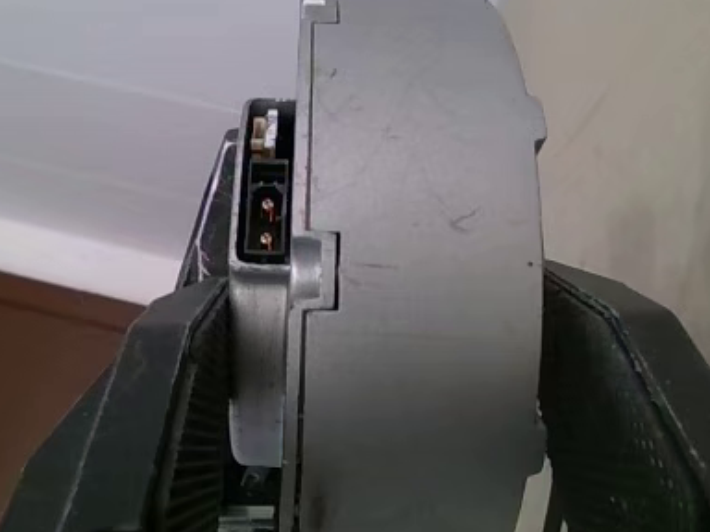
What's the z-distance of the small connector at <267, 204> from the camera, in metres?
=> 0.10 metres
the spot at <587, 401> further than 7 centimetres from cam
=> yes
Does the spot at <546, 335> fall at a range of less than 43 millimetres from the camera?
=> no
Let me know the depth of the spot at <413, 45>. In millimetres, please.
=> 102 millimetres
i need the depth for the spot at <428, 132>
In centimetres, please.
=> 9 centimetres
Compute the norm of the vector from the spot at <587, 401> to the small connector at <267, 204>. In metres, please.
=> 0.05 metres
